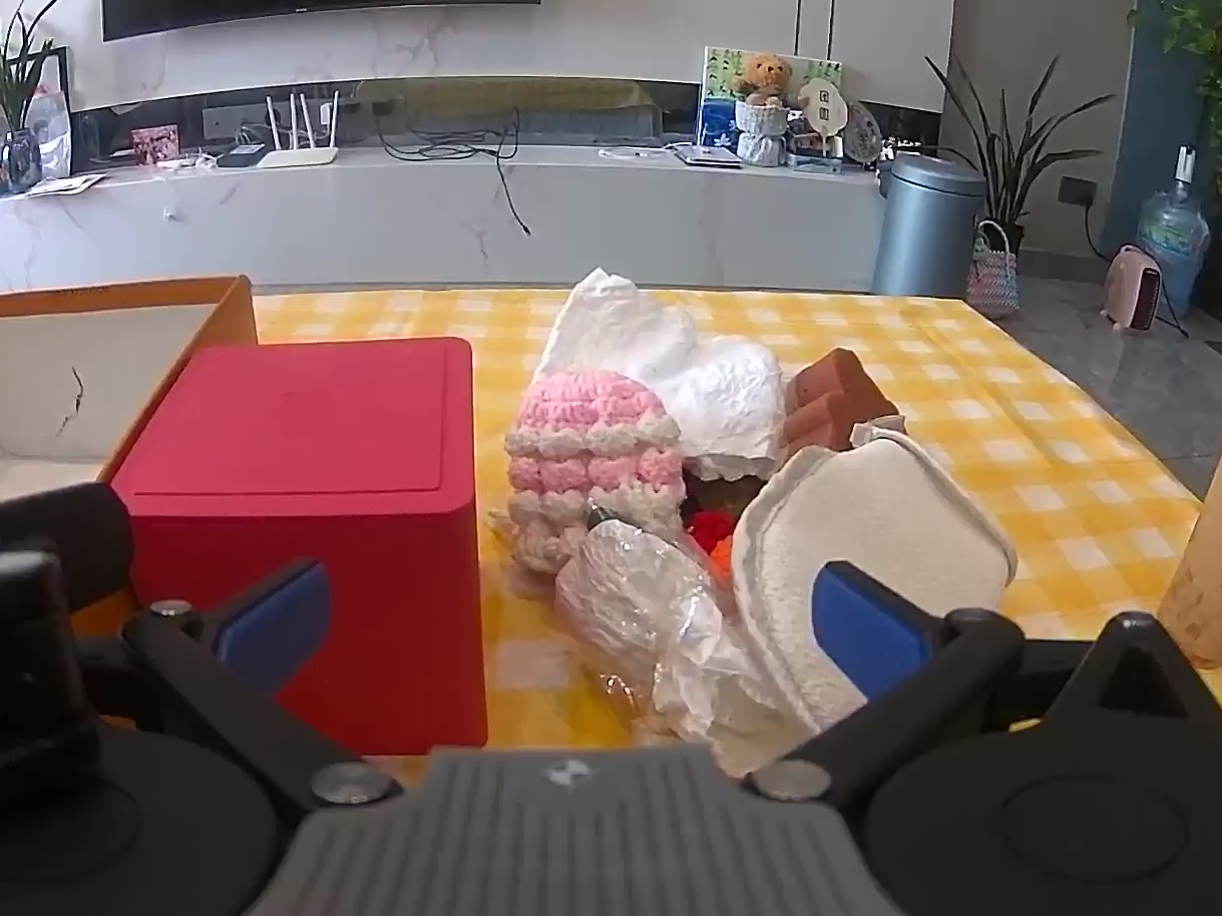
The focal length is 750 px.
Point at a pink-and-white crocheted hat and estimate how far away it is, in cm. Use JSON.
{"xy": [590, 464], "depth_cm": 31.6}
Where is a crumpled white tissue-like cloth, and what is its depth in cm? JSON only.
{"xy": [686, 364], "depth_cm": 37.7}
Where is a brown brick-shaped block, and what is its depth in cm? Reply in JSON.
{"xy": [831, 381], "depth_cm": 34.9}
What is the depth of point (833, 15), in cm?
165.9
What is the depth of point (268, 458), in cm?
20.4
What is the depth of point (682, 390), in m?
0.359
